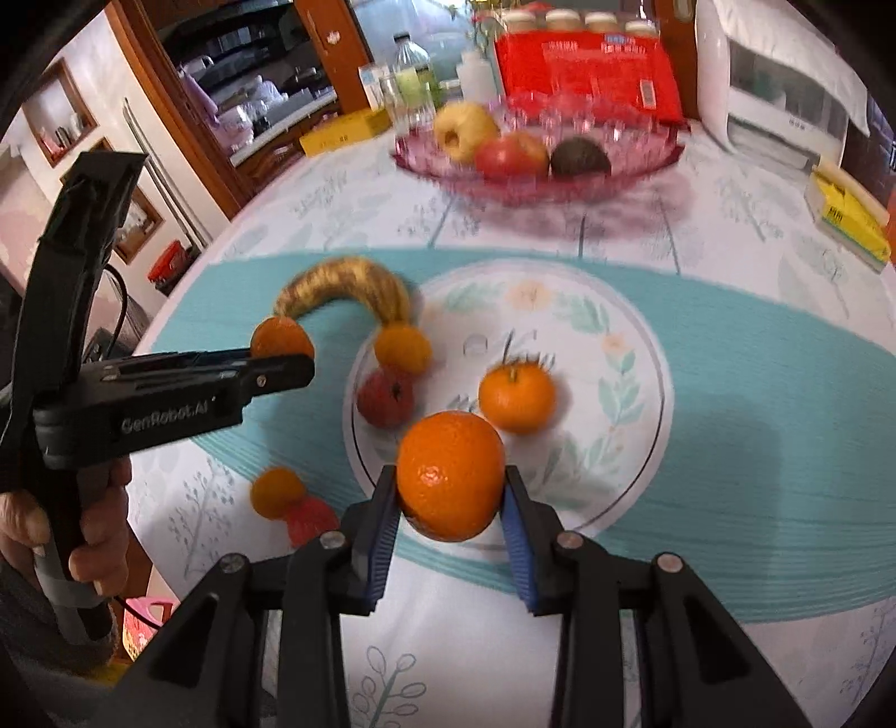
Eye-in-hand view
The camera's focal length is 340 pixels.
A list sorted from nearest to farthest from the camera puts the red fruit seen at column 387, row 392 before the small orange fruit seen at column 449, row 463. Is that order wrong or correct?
wrong
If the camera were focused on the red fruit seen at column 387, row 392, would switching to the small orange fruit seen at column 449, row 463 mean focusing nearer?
yes
